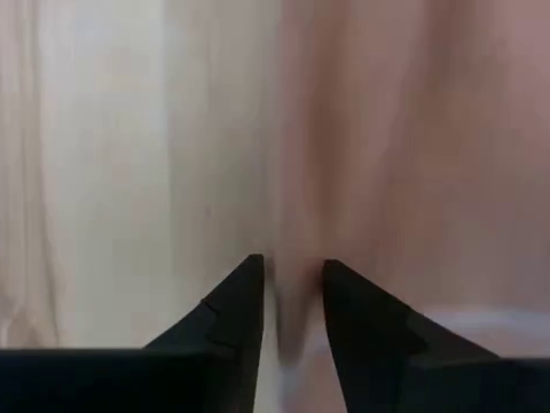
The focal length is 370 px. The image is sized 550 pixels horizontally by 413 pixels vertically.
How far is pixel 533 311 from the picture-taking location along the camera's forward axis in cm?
10.9

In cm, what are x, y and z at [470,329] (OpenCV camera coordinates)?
(5.7, 3.6, 11.0)

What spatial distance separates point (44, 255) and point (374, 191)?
4.09 inches

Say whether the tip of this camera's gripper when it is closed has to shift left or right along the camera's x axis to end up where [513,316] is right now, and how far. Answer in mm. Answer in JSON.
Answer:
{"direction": "right", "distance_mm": 63}

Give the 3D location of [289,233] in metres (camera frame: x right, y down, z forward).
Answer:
(0.004, 0.008, 0.109)

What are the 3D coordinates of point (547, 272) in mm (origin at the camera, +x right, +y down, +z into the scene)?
(77, 19, 107)

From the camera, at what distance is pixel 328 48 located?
0.335 feet

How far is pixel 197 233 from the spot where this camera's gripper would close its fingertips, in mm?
31

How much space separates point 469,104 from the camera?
0.332ft

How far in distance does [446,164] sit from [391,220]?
0.02m

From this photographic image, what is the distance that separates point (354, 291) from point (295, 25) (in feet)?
0.24

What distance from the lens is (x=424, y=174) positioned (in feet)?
0.34

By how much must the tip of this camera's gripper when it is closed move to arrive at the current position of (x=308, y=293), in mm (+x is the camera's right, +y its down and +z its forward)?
(4, 6, 1)

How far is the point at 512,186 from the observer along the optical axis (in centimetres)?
10.4

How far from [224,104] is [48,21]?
0.192 ft

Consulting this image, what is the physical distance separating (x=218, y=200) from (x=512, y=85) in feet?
0.28

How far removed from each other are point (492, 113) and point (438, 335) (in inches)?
2.64

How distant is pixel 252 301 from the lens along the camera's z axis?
76 mm

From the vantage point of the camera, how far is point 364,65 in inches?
4.00

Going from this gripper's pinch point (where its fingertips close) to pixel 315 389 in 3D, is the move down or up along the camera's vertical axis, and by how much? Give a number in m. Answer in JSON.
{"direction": "down", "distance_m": 0.037}

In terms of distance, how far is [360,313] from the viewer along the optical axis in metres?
0.08

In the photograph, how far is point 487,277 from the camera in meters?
0.11
